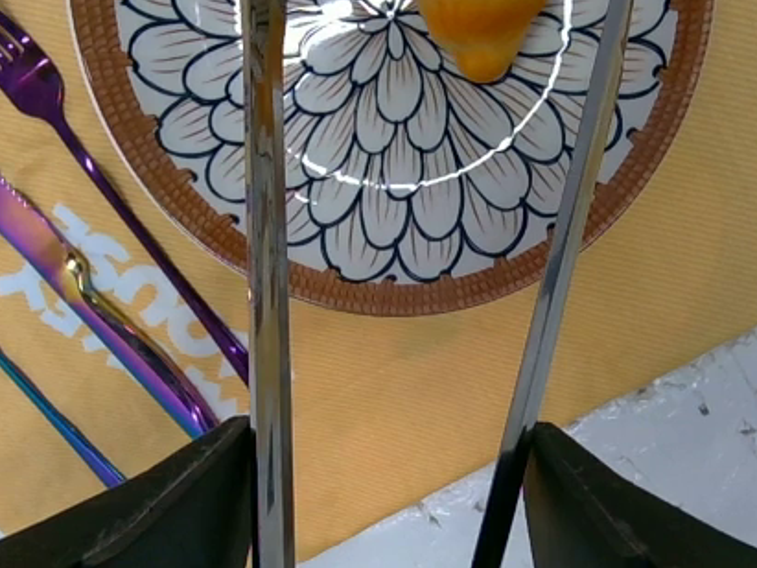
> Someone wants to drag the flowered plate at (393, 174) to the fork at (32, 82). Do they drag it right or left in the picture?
left
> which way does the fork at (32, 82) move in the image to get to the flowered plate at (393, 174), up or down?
down
